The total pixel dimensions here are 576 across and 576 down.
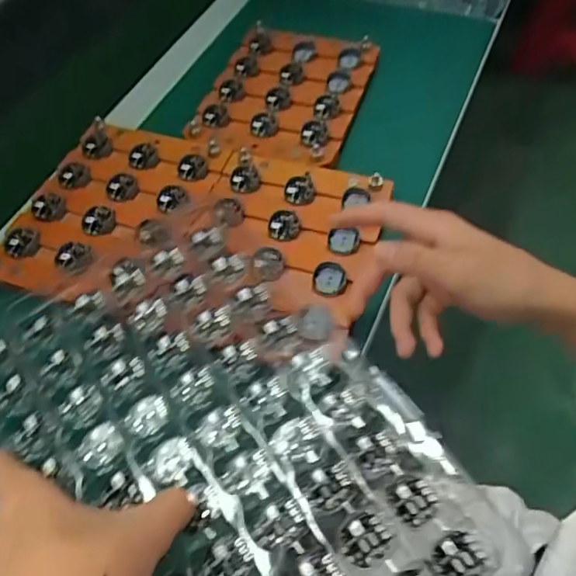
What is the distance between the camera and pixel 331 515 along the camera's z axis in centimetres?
26.8

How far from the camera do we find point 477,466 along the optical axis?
108.8cm

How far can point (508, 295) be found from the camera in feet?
1.035

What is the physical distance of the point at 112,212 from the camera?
0.439 metres

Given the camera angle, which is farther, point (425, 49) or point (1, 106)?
point (1, 106)

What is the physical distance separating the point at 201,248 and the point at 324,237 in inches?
4.11

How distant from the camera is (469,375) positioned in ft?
3.441

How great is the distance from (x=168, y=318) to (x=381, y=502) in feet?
0.568

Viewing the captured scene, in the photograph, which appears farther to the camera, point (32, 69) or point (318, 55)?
point (32, 69)

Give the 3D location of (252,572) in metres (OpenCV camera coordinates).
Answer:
(-0.017, 0.141, 0.259)

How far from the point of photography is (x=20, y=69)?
71.6 cm

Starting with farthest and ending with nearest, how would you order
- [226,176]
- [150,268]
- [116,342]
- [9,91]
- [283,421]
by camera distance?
[9,91]
[226,176]
[150,268]
[116,342]
[283,421]

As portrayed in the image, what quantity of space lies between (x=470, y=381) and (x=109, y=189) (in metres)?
0.843

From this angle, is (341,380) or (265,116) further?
(265,116)

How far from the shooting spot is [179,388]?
31.4 centimetres

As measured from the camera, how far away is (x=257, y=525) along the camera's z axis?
0.885ft

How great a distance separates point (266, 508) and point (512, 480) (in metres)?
0.990

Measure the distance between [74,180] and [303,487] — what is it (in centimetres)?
33.9

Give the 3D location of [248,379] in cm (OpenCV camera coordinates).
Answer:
(-2.4, 5.5, 31.3)

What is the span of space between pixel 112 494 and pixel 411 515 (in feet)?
0.524

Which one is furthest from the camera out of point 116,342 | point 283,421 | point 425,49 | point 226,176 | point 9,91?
point 9,91

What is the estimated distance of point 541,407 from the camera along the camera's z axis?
108.3cm

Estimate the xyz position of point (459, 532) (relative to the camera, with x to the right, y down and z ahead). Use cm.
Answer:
(8.3, 11.9, 25.5)
